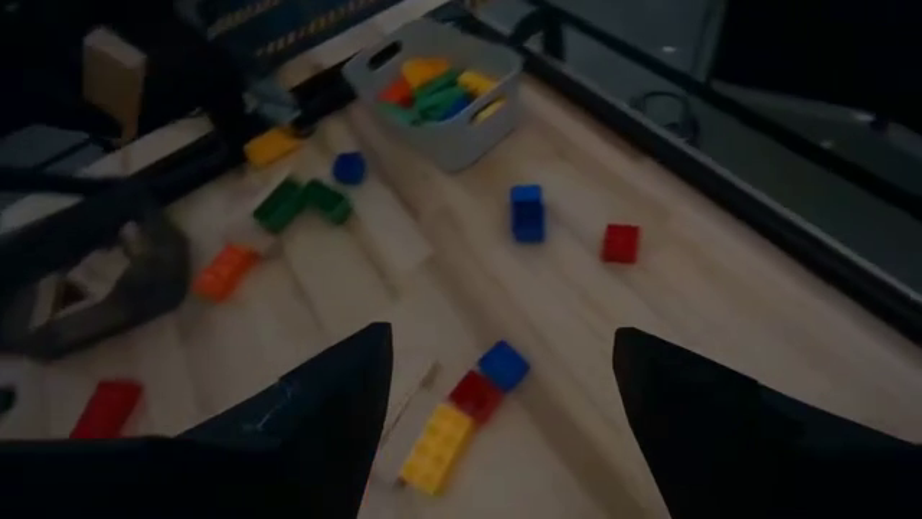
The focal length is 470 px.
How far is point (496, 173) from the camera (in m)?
0.540
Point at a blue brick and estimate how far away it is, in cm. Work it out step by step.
Position in the image: (504, 366)
Endpoints: (488, 351), (519, 381)
Size in pixels = sqrt((519 - 488)^2 + (381 - 351)^2) = 43 px
Real size ≈ 3.5 cm
Depth = focal length * real size / size in pixels = 470 * 3.5 / 43 = 38.3 cm
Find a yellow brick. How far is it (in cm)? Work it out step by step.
Position in the image: (440, 446)
Endpoints: (416, 488), (459, 411)
Size in pixels = sqrt((459 - 416)^2 + (488 - 411)^2) = 88 px
Real size ≈ 6.5 cm
Depth = focal length * real size / size in pixels = 470 * 6.5 / 88 = 34.7 cm
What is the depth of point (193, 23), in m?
0.537
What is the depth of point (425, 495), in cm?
36.5
